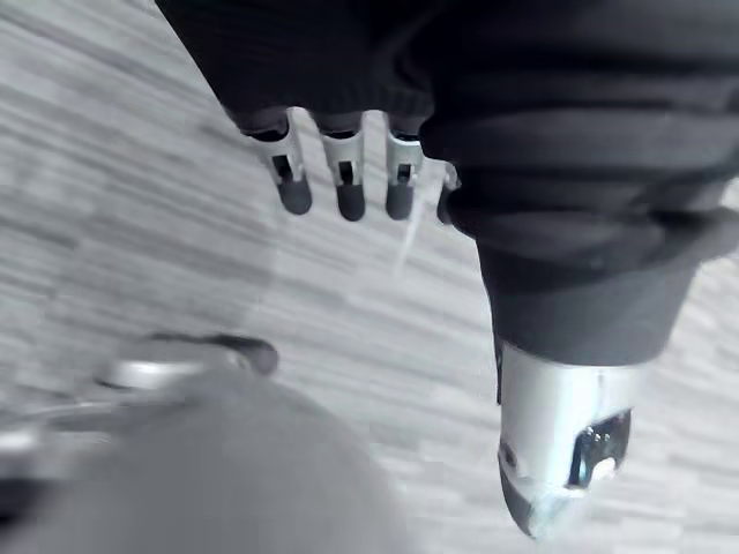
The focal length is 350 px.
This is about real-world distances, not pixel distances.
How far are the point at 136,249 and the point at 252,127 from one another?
426mm

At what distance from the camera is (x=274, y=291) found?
49.9cm

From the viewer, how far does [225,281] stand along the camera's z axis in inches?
18.83

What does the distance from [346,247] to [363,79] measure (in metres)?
0.463

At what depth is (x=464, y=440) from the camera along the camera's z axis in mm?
597

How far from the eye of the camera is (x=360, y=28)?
0.065 metres

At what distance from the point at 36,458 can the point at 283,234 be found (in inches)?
14.54

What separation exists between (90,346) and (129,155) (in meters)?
0.248

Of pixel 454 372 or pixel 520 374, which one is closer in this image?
pixel 520 374

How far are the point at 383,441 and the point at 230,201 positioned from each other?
1.401 ft

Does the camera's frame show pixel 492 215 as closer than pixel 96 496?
Yes

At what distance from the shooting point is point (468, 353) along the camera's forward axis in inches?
23.80

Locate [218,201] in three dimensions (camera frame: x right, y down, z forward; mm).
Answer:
(-222, -121, 478)

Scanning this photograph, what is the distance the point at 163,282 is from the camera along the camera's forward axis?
45.5 cm

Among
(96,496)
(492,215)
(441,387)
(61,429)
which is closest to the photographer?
(492,215)

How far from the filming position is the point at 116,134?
0.442m

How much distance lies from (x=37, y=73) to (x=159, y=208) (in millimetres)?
213

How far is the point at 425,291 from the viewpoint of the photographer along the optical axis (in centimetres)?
57.9

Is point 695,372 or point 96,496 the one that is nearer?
point 96,496

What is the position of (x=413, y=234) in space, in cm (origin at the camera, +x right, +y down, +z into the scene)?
(5.7, -8.9, 57.5)

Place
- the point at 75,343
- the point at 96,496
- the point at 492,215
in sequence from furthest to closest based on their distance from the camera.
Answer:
the point at 75,343 → the point at 96,496 → the point at 492,215

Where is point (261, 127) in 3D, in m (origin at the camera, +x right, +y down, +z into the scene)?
(-0.040, -0.055, 0.118)

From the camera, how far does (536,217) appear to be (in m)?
0.061
